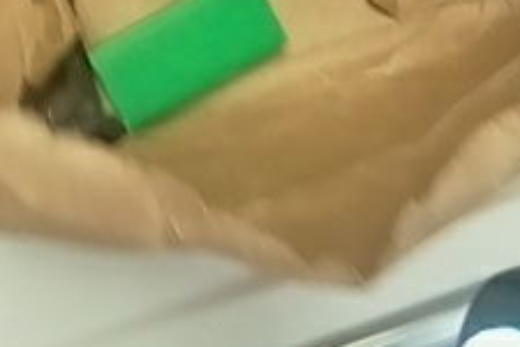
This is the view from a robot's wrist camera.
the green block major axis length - 6.1 centimetres.
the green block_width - 3.1 centimetres.
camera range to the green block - 25.1 centimetres.
